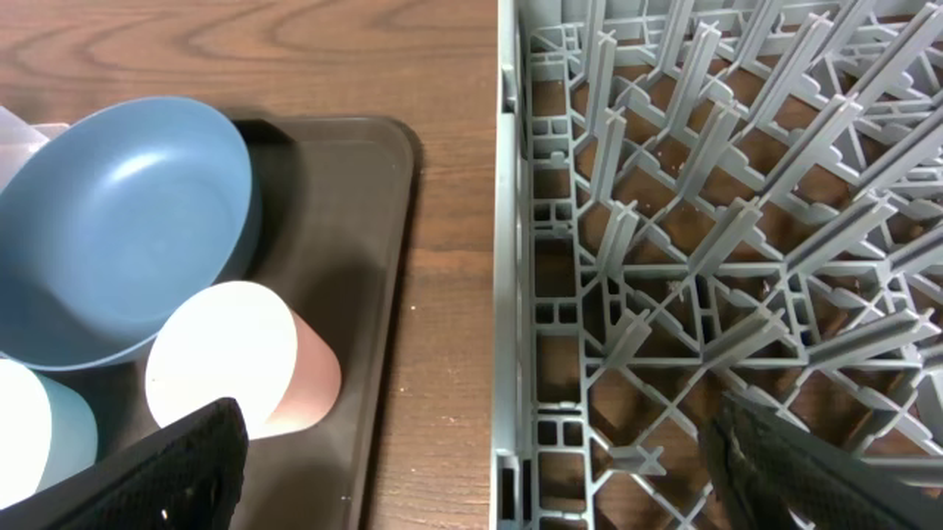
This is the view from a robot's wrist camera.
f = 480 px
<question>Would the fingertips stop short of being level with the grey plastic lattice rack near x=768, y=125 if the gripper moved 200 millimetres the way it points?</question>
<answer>Yes</answer>
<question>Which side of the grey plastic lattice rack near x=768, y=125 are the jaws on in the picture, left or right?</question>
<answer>Left</answer>
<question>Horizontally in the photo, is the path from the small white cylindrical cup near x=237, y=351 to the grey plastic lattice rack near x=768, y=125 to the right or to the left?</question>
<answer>Right</answer>
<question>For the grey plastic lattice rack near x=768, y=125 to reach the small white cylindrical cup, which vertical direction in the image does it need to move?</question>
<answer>Down</answer>
